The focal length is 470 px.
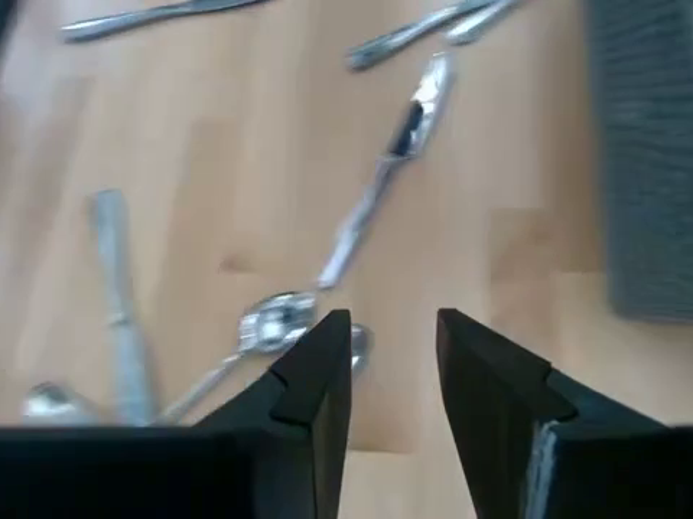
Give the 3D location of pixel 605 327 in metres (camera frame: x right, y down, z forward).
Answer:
(0.173, 0.046, 0.309)

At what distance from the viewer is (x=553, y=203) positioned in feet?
1.12

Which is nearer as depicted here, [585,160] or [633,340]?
[633,340]

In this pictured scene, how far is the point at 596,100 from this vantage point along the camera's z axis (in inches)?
14.01

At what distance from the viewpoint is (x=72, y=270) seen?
1.130 ft

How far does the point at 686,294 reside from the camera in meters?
0.25

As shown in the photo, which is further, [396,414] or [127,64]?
[127,64]

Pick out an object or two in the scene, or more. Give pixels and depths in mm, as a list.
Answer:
- spoon (269, 320): 318 mm
- fork (389, 160): 361 mm

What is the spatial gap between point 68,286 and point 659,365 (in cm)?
40.9

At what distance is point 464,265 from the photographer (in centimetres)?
33.0

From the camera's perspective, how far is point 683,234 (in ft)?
0.78

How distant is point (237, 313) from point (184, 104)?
0.19 m

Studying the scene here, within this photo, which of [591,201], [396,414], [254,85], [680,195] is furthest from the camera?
[254,85]

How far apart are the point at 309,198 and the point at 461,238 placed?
4.56 inches

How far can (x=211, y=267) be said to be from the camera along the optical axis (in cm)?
34.0

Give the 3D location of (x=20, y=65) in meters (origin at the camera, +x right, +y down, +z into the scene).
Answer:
(-0.291, -0.174, 0.418)

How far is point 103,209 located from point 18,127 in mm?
122

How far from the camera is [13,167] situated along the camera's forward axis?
37.9 cm
